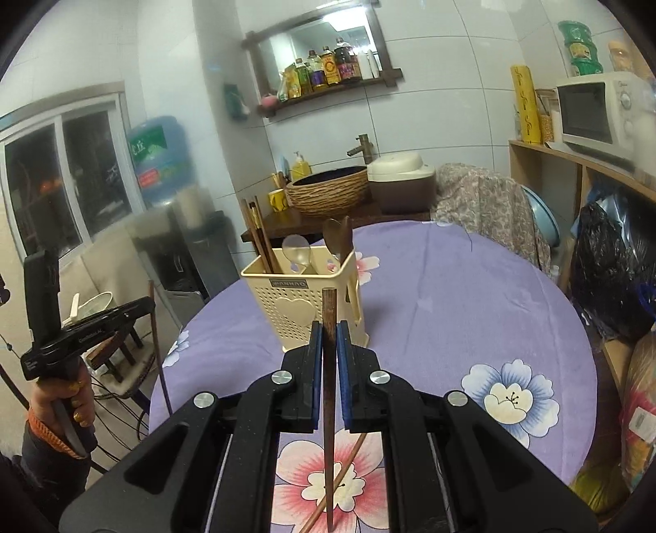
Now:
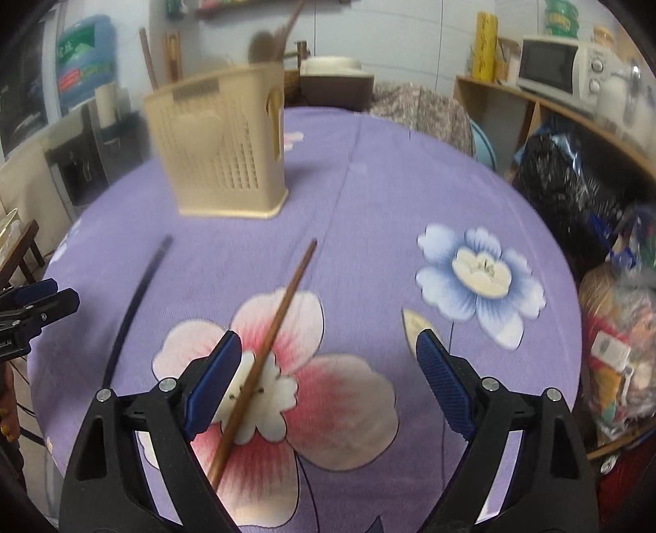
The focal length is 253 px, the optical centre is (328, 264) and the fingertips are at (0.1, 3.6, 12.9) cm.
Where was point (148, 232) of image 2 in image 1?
[258, 362]
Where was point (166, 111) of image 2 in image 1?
[266, 290]
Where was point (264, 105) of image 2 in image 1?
[344, 296]
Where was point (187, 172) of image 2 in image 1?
[289, 329]
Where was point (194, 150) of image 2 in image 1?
[293, 319]
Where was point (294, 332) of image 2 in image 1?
[367, 453]
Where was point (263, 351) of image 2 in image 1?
[347, 463]
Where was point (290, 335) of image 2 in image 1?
[364, 454]
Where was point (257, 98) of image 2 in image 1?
[338, 294]
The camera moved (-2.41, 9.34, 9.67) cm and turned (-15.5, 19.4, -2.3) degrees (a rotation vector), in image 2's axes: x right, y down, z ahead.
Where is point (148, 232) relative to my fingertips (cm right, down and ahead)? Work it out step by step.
Match in image 1: (258, 362)
Lens distortion: too large to triangulate
Estimated depth ≈ 24.3 cm
Right of the camera ≈ -21.6 cm
Down from the camera ≈ -3.8 cm
From the fingertips = (right, down, depth) - fingertips = (-21.6, -3.8, 24.3) - (0.1, 3.6, 12.9) = (-21.7, -7.4, 11.4) cm
Is that point where the fingertips would close? no
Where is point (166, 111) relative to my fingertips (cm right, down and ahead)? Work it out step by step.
Match in image 1: (266, 290)
Lens distortion: too large to triangulate
Estimated depth ≈ 17.1 cm
Right of the camera ≈ -15.6 cm
Down from the camera ≈ -14.7 cm
From the fingertips = (right, down, depth) - fingertips = (-15.6, -14.7, 17.1) - (0.1, 3.6, 12.9) = (-15.7, -18.3, 4.2) cm
Is that point where the fingertips would close? no
